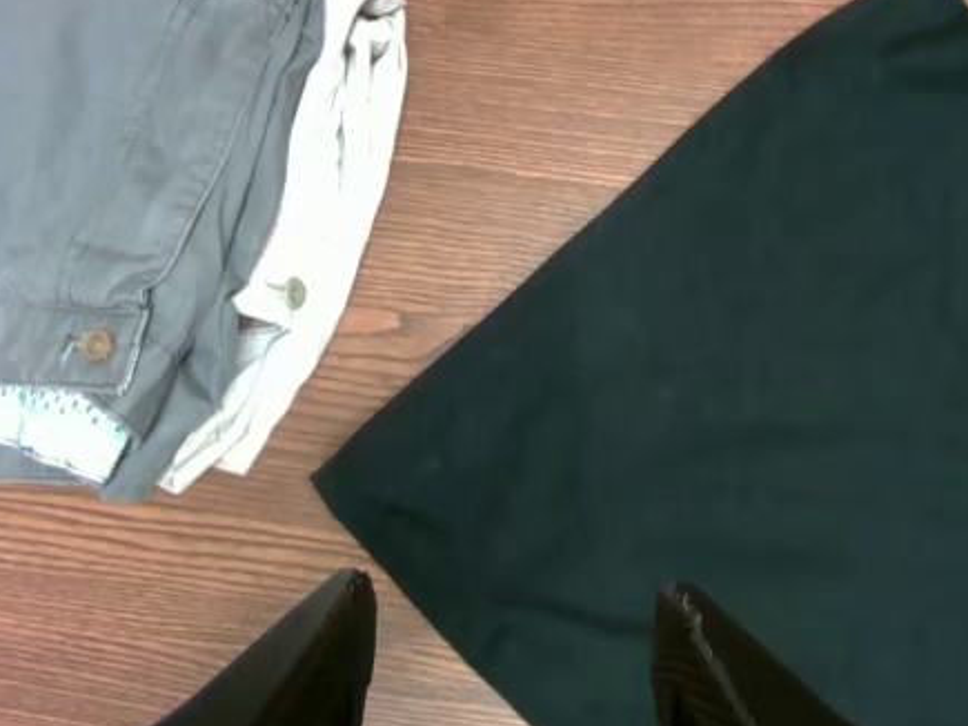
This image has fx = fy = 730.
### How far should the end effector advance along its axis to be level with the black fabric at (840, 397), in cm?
Around 28.1 centimeters forward.

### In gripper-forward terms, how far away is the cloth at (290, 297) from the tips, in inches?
Still 10.7 inches.

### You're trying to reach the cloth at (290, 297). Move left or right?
Left!

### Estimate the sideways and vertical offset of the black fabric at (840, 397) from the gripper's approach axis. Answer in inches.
Move 7.1 inches right and 5.0 inches down.

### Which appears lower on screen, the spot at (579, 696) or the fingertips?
In the image, the spot at (579, 696) appears lower than the fingertips.

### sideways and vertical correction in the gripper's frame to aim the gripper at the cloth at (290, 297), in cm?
Go 11.6 centimeters left and 6.4 centimeters down.

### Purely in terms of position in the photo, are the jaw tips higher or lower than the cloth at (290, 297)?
In the photo, the jaw tips appear lower than the cloth at (290, 297).

